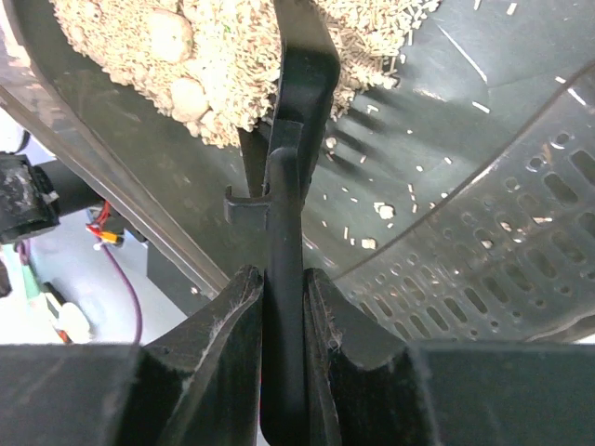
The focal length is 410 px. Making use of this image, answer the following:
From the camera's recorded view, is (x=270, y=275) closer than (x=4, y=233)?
Yes

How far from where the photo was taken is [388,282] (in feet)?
0.84

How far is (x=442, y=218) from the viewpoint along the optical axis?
0.22 metres

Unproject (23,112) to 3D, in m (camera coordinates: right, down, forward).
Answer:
(-0.172, -0.069, 0.248)

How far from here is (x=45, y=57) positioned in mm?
258

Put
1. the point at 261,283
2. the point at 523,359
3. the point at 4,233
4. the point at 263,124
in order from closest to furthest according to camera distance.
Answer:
the point at 523,359, the point at 261,283, the point at 263,124, the point at 4,233

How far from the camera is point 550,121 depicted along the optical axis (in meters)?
0.18

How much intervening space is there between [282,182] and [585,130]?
13.1cm

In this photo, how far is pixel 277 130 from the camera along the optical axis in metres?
0.17

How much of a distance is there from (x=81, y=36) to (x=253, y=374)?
10.89 inches

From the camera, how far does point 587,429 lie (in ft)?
0.10

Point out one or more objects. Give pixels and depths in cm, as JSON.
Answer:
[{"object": "scoop", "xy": [304, 84], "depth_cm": 16.1}]

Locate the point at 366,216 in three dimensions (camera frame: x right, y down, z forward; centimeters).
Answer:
(4.4, -0.4, 25.7)

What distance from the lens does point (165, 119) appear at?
0.29 m

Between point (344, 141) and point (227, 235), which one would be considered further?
point (227, 235)

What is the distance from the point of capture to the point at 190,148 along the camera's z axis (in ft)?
0.97

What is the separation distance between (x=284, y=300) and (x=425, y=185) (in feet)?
0.46

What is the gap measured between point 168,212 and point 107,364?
0.851ft
